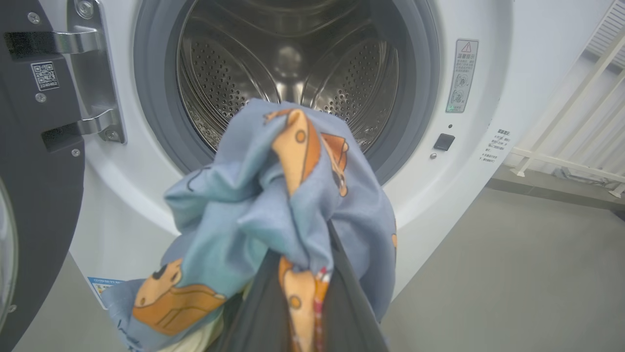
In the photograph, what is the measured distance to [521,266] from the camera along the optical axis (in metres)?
0.817

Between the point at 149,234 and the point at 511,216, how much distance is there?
1.381 meters

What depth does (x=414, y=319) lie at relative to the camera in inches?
22.79

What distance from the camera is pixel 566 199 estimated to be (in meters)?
1.352

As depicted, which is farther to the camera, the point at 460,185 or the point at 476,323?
the point at 476,323

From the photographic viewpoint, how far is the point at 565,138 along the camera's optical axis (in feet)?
3.904

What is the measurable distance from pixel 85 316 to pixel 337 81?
0.672m

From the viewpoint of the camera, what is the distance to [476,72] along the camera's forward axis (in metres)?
0.263

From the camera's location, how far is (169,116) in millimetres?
256

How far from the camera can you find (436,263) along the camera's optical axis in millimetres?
745

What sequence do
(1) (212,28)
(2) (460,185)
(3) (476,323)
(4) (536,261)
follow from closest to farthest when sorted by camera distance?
(2) (460,185)
(1) (212,28)
(3) (476,323)
(4) (536,261)

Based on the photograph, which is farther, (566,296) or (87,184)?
(566,296)

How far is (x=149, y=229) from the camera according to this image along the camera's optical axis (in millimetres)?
321

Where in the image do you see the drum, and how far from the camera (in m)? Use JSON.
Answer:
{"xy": [287, 54], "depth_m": 0.525}

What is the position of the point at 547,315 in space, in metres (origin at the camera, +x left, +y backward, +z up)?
(-0.691, -0.666, -0.431)

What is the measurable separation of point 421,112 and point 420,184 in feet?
0.377

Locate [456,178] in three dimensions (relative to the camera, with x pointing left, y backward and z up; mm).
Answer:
(-199, -332, -15)

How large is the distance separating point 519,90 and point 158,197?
1.468 feet
